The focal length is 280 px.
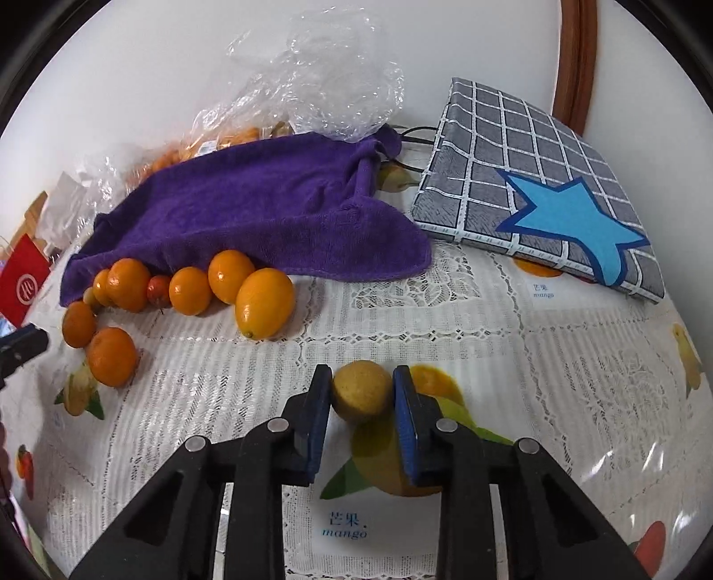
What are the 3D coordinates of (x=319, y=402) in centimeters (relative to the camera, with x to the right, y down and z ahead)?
(-1.5, 3.5, 9.2)

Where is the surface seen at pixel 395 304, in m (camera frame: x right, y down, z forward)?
(0.019, 0.000, 0.155)

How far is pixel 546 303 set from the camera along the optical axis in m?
0.146

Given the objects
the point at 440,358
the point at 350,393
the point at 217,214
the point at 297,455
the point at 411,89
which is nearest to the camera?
the point at 297,455

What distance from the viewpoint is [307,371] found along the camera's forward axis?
13.3cm

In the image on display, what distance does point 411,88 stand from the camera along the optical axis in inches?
14.35

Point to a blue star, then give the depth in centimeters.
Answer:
(543, 191), 19.8 centimeters

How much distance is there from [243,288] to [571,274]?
0.722 feet

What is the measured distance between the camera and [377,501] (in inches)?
3.39

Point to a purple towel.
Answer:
[267, 213]

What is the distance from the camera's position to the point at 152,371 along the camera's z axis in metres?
0.134

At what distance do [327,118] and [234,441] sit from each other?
1.114 feet

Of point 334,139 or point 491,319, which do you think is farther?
point 334,139

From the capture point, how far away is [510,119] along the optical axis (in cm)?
25.0

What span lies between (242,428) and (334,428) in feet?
0.150

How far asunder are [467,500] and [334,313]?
120mm

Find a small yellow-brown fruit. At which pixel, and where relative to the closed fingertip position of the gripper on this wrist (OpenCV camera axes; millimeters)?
(362,395), offset (-1, 0, -24)

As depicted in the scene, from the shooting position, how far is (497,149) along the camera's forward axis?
0.778 ft

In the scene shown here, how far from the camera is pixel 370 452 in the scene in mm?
103

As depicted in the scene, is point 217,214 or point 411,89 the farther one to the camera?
point 411,89
